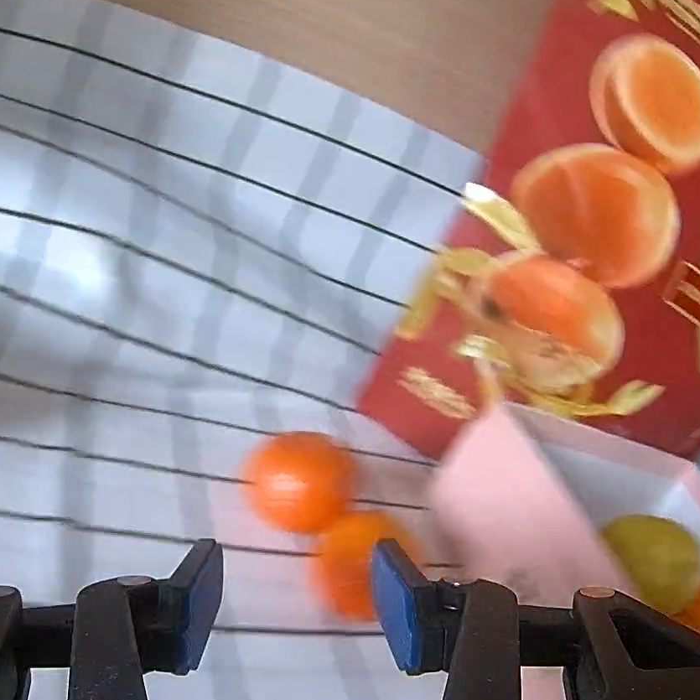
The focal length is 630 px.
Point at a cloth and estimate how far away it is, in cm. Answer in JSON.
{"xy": [121, 246], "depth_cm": 26.7}
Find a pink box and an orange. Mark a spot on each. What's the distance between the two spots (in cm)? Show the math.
Pink box: pixel (526, 489), depth ≈ 25.4 cm
Orange: pixel (298, 474), depth ≈ 23.9 cm
Gap in the image plane ≈ 9.8 cm
Depth gap = 25.4 - 23.9 = 1.5 cm
Straight-line distance = √(gap in the image plane² + depth gap²) = √(9.8² + 1.5²) = 9.9 cm
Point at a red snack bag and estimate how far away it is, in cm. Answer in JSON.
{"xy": [657, 212], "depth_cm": 27.9}
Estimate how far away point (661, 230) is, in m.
0.283
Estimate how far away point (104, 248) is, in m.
0.261
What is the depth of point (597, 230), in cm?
28.9
